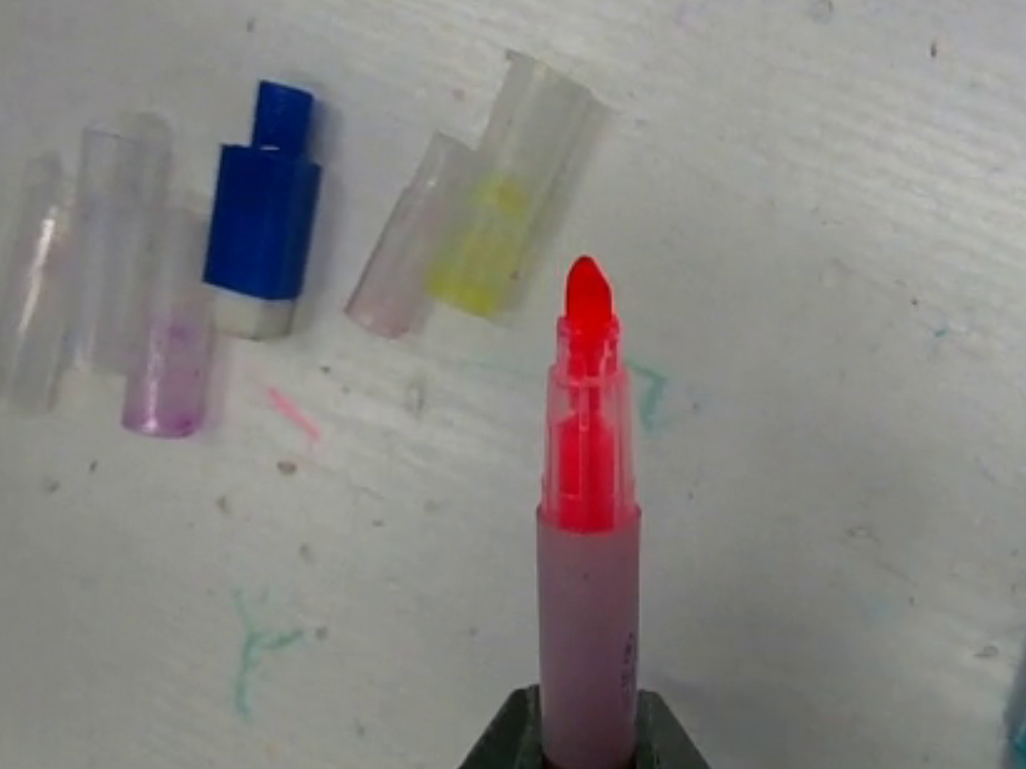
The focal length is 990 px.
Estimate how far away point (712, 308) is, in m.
0.157
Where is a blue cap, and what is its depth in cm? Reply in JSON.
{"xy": [265, 198], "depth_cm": 15.4}
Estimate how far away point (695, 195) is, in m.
0.153
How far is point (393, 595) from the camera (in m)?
0.181
